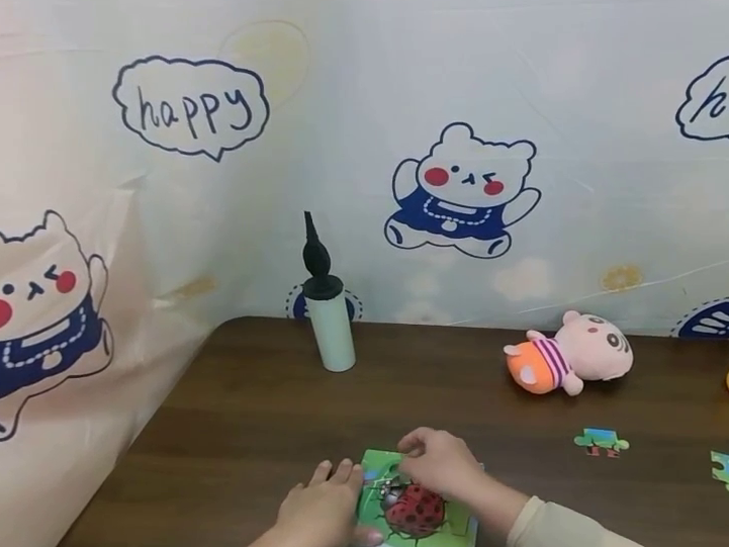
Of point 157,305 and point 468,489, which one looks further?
point 157,305

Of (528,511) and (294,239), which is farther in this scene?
(294,239)

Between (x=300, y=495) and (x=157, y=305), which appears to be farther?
(x=157, y=305)

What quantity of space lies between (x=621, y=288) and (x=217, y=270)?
59.8 cm

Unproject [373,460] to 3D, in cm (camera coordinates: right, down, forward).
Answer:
(1.0, 25.3, 57.7)

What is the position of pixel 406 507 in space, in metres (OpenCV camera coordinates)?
(0.045, 0.291, 0.521)

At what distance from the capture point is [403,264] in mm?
715

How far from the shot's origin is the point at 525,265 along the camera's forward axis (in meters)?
0.664

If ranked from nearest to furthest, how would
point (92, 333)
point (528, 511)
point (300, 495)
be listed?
point (528, 511), point (300, 495), point (92, 333)

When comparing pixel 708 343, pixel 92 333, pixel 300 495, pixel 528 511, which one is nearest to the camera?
pixel 528 511

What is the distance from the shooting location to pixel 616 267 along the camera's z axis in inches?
24.51

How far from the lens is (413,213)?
25.12 inches

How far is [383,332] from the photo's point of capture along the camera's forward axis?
2.696 feet

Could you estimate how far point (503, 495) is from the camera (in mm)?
395

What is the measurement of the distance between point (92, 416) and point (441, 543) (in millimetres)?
427

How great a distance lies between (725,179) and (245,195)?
59.7 centimetres

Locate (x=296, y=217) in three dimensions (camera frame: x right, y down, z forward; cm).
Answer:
(-9.0, -8.5, 69.9)

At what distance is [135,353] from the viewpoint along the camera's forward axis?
677 mm

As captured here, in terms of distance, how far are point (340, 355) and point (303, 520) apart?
0.994 ft

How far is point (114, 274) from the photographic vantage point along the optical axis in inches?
25.16

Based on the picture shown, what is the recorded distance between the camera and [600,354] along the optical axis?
0.602 m

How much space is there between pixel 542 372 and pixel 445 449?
21.6cm

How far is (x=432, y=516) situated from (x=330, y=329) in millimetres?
303
